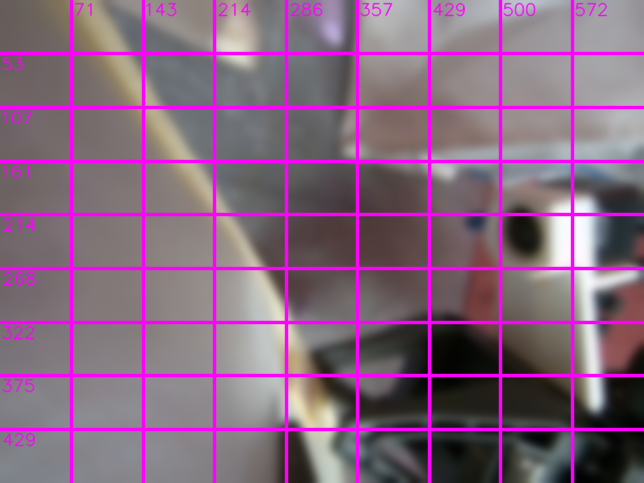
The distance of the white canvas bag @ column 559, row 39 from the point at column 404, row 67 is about 87 millimeters.
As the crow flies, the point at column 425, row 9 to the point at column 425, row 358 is 212 millimeters.
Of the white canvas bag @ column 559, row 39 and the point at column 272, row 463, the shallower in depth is the point at column 272, row 463.
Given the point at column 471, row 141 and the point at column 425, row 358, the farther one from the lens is the point at column 471, row 141.
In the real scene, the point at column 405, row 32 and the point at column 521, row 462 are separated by 241 millimeters, point to point.
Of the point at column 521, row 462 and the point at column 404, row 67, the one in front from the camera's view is the point at column 521, row 462.
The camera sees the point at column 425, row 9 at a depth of 259 millimeters.
